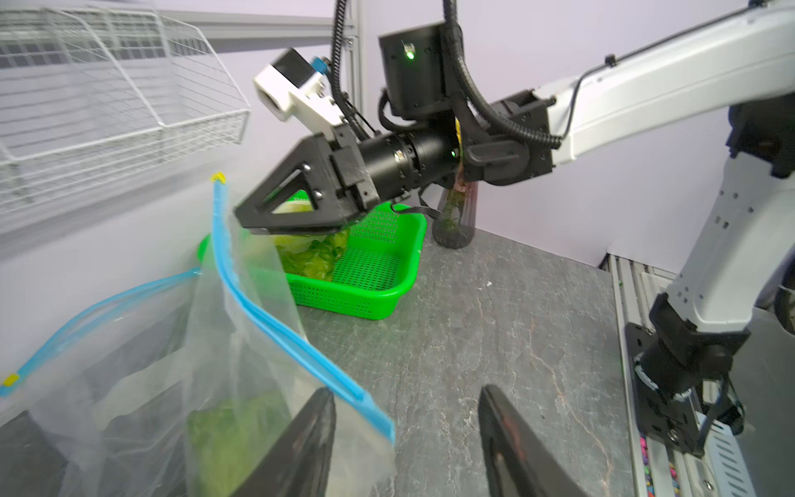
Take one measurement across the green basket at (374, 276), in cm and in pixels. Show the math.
True size ≈ 24.1 cm
Opposite edges: (319, 308), (426, 229)
Size in the image = √((426 − 319)² + (308 − 229)²) = 133 px
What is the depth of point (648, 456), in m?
0.358
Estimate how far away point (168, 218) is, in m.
0.485
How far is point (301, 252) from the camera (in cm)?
47.9
